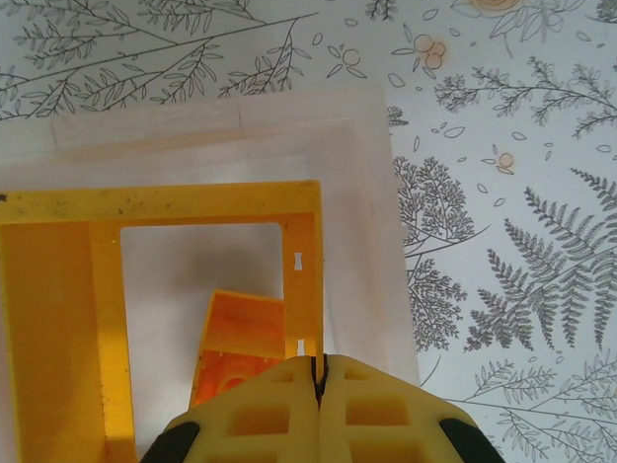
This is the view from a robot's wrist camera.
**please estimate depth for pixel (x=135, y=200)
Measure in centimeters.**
About 7.4 cm

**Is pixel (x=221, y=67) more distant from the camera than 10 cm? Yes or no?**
Yes

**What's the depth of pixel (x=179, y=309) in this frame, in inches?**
About 6.9 in

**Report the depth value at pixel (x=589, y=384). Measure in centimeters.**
About 21.3 cm

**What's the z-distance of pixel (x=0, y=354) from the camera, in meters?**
About 0.162 m

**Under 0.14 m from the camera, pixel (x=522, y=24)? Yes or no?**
No

